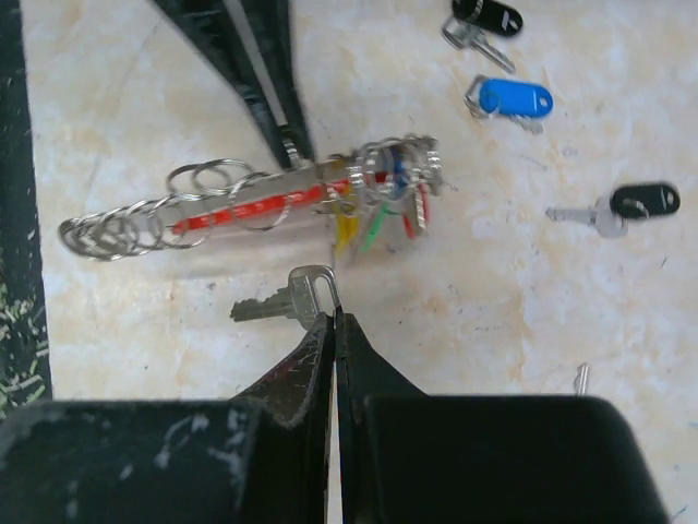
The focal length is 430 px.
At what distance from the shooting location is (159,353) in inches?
8.88

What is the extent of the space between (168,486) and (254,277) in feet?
0.69

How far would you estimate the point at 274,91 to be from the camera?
0.12 m

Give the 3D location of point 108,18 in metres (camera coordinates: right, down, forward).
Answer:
(-0.137, -0.141, 0.241)

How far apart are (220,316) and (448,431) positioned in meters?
0.21

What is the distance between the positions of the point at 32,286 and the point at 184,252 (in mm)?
90

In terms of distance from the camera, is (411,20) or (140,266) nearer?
(140,266)

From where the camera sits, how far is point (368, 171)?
161 mm

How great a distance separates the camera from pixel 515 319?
251 millimetres

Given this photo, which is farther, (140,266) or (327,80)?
(327,80)

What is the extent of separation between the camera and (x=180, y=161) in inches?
9.34

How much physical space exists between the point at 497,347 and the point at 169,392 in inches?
7.23

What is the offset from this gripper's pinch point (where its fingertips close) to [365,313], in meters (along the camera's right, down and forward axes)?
(0.013, 0.007, 0.091)

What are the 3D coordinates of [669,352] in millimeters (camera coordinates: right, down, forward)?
(197, 53, 260)

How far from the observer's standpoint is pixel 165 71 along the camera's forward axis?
0.24 m

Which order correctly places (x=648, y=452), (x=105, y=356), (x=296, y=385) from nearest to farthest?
(x=296, y=385) → (x=105, y=356) → (x=648, y=452)

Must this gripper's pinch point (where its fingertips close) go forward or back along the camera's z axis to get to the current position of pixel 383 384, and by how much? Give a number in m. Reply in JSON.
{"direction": "back", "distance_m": 0.064}

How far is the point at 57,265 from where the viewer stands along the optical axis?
0.22m

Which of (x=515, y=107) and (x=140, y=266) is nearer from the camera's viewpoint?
(x=140, y=266)

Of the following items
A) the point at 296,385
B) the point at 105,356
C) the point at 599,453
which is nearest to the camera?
the point at 599,453

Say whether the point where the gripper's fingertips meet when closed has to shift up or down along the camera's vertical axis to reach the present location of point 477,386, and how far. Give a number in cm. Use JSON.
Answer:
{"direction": "down", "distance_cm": 4.9}

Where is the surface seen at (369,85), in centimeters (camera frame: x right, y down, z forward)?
(1.2, -10.8, 25.5)

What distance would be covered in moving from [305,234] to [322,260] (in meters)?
0.02

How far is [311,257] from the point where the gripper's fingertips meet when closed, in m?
0.10

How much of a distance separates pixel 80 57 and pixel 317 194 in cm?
18.0

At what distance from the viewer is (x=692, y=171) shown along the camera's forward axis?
0.28 meters

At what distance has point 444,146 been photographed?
25.7 centimetres
